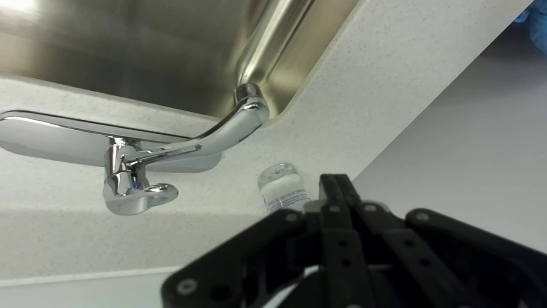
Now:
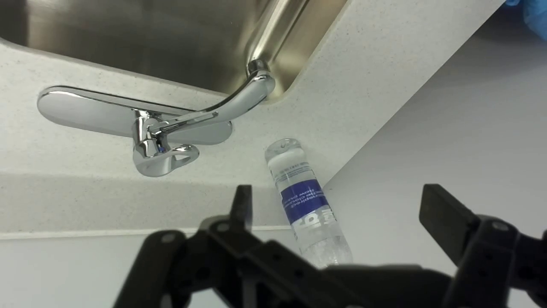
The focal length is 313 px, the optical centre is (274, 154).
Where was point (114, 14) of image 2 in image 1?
[88, 29]
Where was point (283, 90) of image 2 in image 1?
[278, 112]
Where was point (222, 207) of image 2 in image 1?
[211, 239]
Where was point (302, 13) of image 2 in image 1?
[298, 29]
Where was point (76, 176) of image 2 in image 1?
[42, 210]
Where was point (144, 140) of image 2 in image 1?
[117, 172]
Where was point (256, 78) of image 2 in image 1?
[246, 106]
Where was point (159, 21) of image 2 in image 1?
[140, 36]
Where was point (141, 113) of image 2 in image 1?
[115, 140]
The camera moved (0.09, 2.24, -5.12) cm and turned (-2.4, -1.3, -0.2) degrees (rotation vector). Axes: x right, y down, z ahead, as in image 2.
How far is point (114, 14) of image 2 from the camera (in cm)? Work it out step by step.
In image 1: (88, 29)
Lens distortion: small
Without the rotation = (88, 29) rotated by (2.4, 1.3, 0.2) degrees = (95, 15)
Parallax in x = 95 - 114 = -19 px
Pixels from centre = 95 - 274 = -179 px
Depth = (focal length × move right - pixels from centre × move ahead) / parallax = (313 × 0.09 - (-179) × (-5.12)) / (-19) = (28.17 - 916.48) / (-19) = -888.31 / (-19) = 46.8 cm
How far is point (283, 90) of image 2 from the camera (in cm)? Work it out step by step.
In image 1: (278, 112)
Lens distortion: small
Without the rotation = (278, 112) rotated by (2.4, 1.3, 0.2) degrees = (285, 99)
Parallax in y = 99 - 90 = 9 px, too small to triangulate
Depth by eye ≈ 50.0 cm
